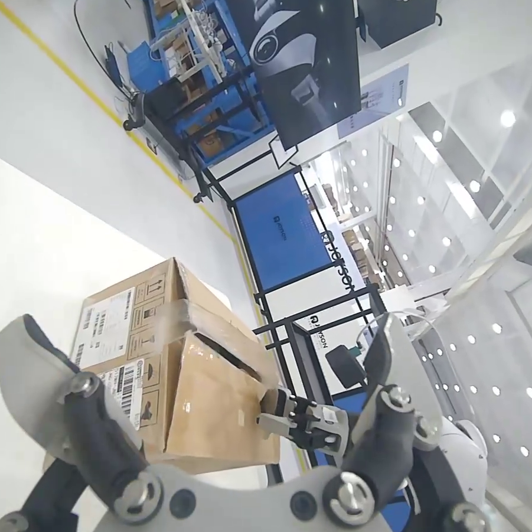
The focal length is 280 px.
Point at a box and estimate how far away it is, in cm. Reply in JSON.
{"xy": [180, 364], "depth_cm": 29.3}
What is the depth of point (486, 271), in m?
4.291
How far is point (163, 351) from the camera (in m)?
0.301
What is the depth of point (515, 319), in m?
4.227
